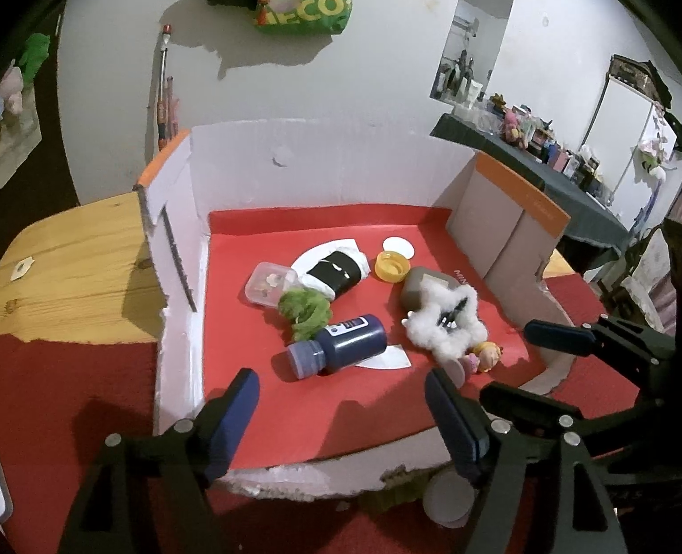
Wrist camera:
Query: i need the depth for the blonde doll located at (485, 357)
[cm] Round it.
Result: 17
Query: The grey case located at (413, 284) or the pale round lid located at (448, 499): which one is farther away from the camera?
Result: grey case
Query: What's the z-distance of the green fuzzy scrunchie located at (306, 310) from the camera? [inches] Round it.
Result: 7
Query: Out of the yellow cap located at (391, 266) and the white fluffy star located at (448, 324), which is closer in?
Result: white fluffy star
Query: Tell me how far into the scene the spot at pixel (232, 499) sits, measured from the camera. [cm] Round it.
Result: 10
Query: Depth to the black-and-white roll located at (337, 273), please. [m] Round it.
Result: 0.20
